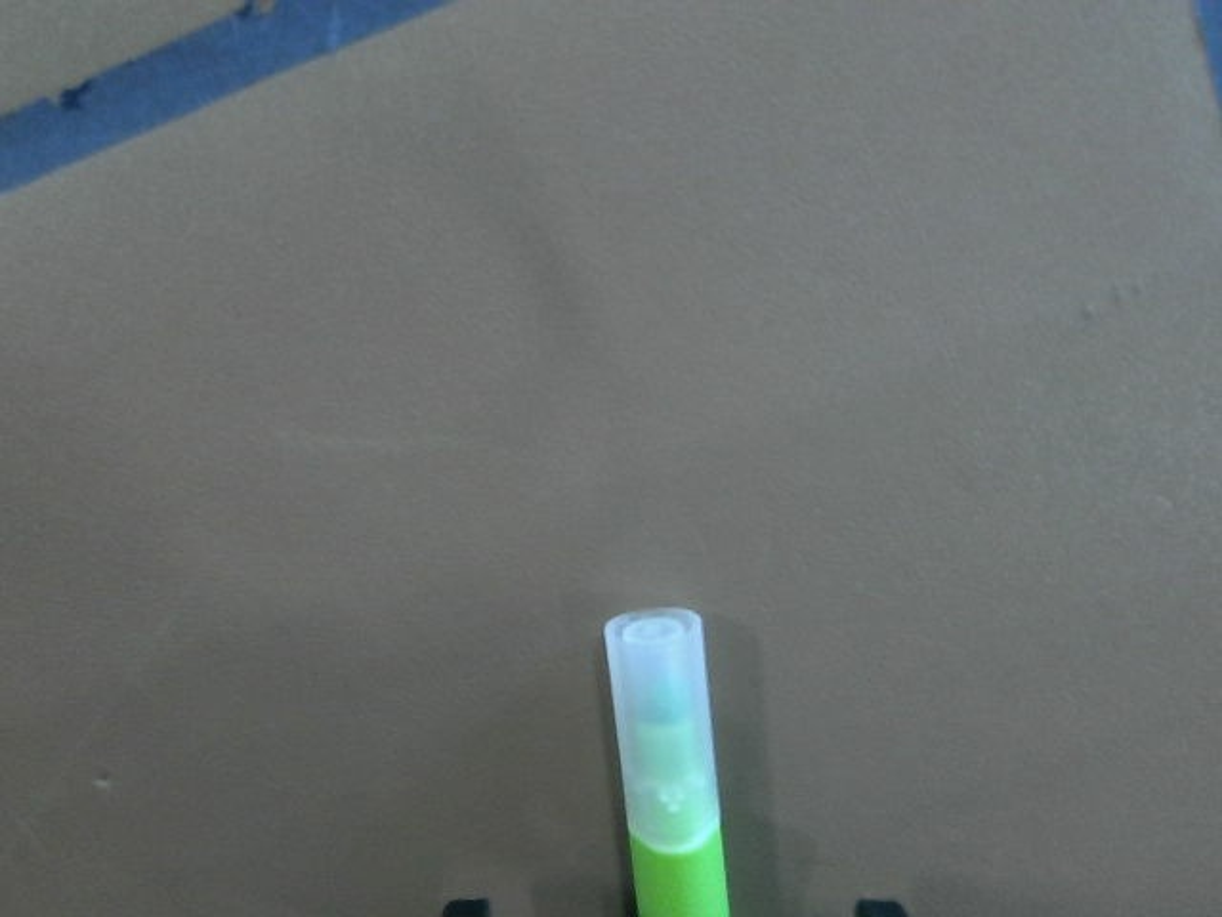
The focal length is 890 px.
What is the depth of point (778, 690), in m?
0.154
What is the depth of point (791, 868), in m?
0.160
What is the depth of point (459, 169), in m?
0.136
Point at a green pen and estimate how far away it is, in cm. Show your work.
Pixel: (655, 648)
Edge pixels: (621, 769), (712, 760)
Apparent size = sqrt((712 - 621)^2 + (769 - 760)^2) = 91 px
True size ≈ 1.5 cm
Distance = focal length * true size / apparent size = 890 * 1.5 / 91 = 14.7 cm
